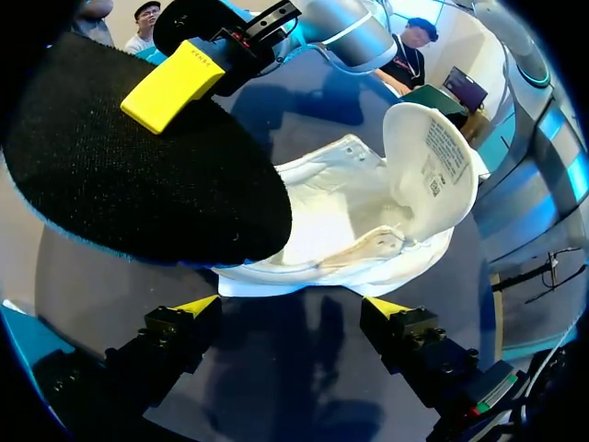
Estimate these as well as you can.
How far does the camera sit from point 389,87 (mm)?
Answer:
838
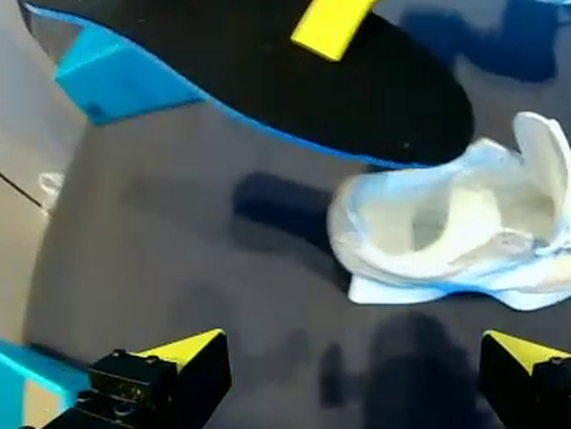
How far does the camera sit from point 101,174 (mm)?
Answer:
517
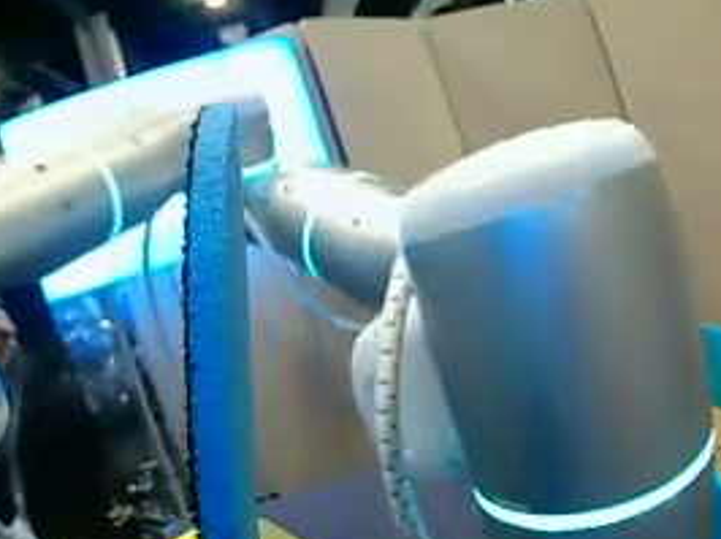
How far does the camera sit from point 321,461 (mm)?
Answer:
2148
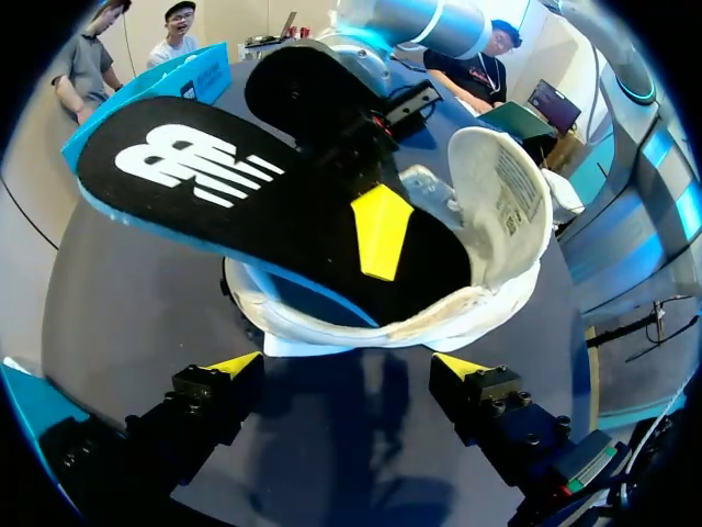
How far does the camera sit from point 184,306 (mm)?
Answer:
184
